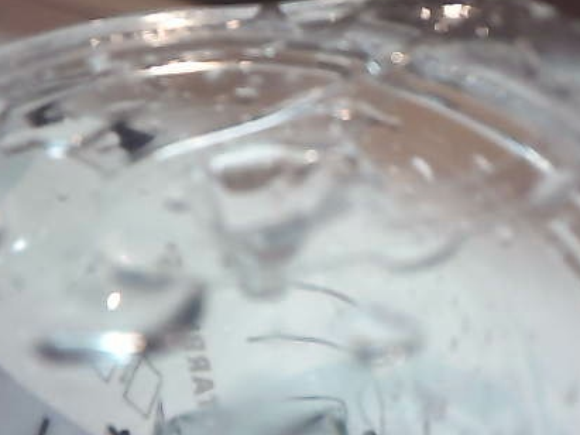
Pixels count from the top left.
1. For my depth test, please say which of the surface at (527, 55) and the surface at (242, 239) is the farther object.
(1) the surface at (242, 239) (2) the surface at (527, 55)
(2) the surface at (527, 55)
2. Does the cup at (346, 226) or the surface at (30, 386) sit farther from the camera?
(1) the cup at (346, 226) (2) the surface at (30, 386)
(1) the cup at (346, 226)
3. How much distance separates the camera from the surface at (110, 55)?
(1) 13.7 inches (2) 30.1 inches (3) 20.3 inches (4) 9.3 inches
(1) 13.7 inches
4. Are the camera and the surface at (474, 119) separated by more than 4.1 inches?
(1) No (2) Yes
(2) Yes
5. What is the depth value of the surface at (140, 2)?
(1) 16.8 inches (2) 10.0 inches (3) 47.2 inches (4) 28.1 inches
(1) 16.8 inches
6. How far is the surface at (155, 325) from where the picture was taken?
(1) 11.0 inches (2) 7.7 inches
(2) 7.7 inches
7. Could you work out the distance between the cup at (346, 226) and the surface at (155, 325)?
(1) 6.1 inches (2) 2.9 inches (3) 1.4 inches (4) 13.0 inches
(2) 2.9 inches
